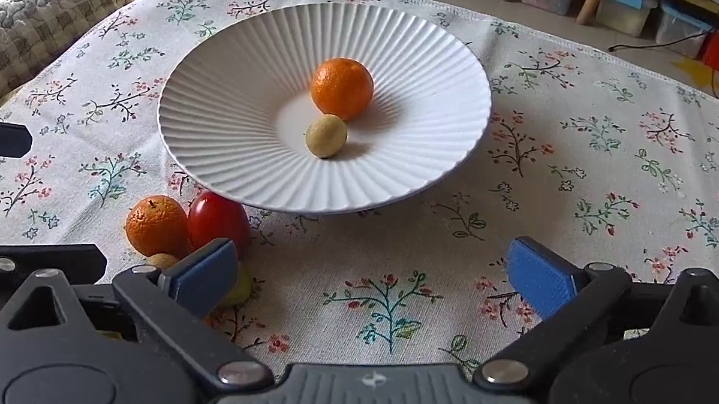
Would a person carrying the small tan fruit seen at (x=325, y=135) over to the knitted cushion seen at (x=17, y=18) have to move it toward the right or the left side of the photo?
left
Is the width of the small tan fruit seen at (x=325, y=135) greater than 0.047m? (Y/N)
N
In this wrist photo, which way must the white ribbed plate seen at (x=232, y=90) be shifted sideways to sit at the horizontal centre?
right
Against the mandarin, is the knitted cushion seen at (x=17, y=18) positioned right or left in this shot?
left
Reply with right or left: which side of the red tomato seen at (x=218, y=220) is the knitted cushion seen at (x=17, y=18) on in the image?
left
